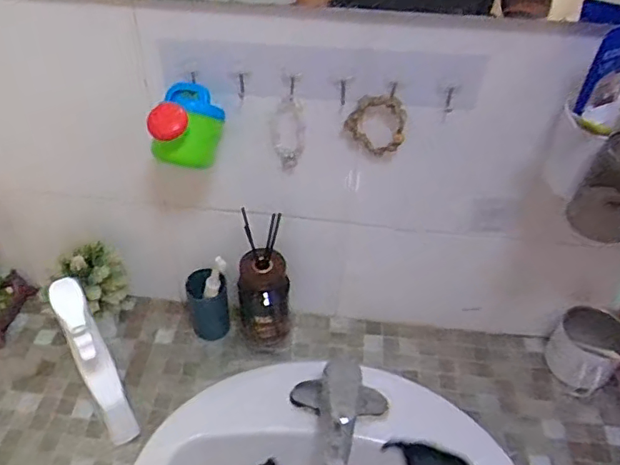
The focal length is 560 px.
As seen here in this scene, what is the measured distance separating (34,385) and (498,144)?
0.679 metres

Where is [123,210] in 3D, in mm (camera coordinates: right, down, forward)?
(-269, -32, 794)

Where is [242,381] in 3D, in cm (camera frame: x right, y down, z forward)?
(-9.3, 20.1, 76.2)

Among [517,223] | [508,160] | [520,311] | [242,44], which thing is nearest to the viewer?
[242,44]

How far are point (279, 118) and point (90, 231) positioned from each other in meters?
0.353

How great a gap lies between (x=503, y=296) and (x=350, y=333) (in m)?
0.221

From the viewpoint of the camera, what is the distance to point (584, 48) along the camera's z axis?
0.518m

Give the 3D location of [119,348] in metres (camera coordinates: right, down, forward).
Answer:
(-0.281, 0.170, 0.812)

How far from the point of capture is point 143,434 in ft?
2.407

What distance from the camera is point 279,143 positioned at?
659 mm

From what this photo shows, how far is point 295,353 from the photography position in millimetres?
811

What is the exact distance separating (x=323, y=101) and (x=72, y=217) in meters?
0.411

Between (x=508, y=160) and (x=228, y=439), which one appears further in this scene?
(x=228, y=439)

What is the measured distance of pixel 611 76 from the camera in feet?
1.769

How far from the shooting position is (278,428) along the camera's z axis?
73.7 cm

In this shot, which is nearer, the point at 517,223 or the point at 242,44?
the point at 242,44

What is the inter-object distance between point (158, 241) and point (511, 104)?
50.4 cm

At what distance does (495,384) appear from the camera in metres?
0.781

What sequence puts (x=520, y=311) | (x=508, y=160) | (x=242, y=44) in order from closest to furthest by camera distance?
(x=242, y=44)
(x=508, y=160)
(x=520, y=311)

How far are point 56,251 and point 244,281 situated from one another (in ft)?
0.994

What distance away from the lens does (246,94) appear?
624 millimetres

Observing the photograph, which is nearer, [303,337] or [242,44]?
[242,44]

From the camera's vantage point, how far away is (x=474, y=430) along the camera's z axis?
734 mm
